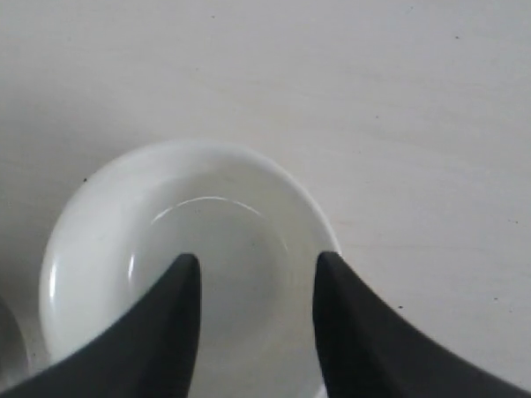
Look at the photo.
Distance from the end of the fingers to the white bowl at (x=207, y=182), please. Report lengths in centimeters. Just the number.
9.0
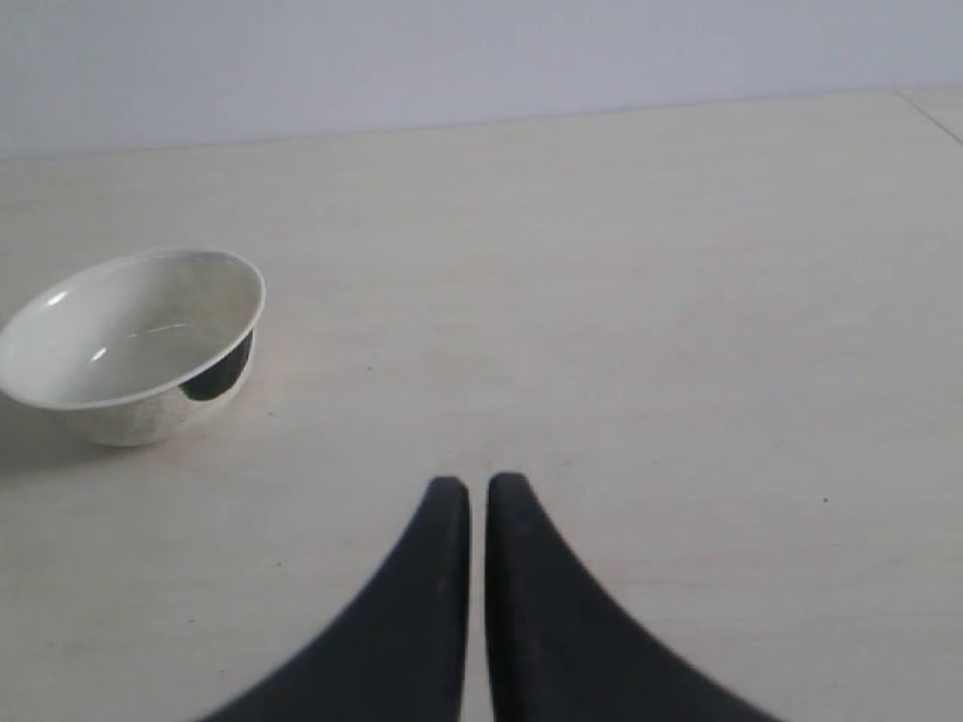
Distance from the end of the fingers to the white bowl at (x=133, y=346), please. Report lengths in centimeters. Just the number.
34.9
